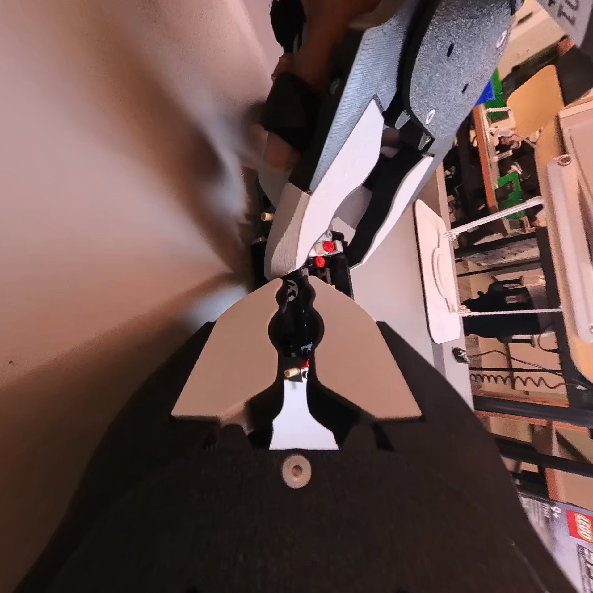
Which object, point column 145, row 373 or point column 565, row 210, has more distance to the camera? Point column 565, row 210
Tell me the distance between the camera and point column 579, row 439. In inches, please. 99.5 inches
What's the range from the camera to point column 363, row 84? In inches, please. 3.4 inches
distance camera point column 176, row 590
In inches, please. 1.4 inches
